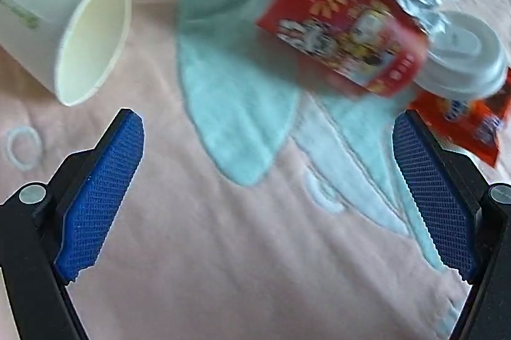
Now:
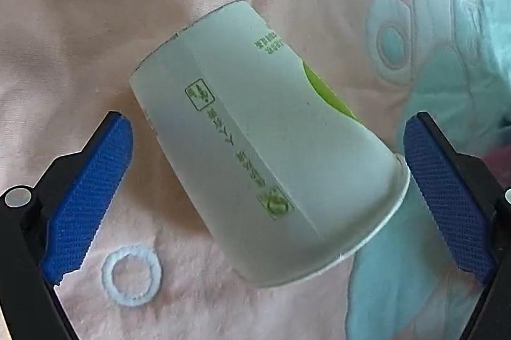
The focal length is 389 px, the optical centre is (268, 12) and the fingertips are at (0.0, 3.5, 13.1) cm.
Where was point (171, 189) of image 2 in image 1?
[26, 79]
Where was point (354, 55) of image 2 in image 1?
out of view
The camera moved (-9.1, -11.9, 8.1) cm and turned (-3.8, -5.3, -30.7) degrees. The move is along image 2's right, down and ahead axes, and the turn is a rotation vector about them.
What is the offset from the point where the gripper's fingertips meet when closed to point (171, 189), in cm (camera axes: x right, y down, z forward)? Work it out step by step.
In image 1: (26, 79)
Lens distortion: too large to triangulate
Depth by eye ≈ 14.0 cm
Right of the camera ≈ -3.9 cm
Down from the camera ≈ 7.0 cm
From the fingertips = (right, down, depth) - fingertips = (-3.9, 7.0, 14.0) - (0.0, 3.5, 13.1) = (-3.9, 3.5, 0.9) cm
Between the fingers? no
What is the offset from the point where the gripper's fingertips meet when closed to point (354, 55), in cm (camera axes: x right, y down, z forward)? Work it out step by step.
In image 1: out of view, so can't triangulate
Depth by eye ≈ 20.1 cm
Right of the camera = (x - centre x) · depth / focal length = (354 - 268) · 20.1 / 389 = 4.4 cm
Down from the camera = (y - centre y) · depth / focal length = (55 - 12) · 20.1 / 389 = 2.2 cm
From the fingertips = (right, down, depth) - fingertips = (4.4, 2.2, 20.1) - (0.0, 3.5, 13.1) = (4.4, -1.3, 7.0) cm
Between the fingers? no
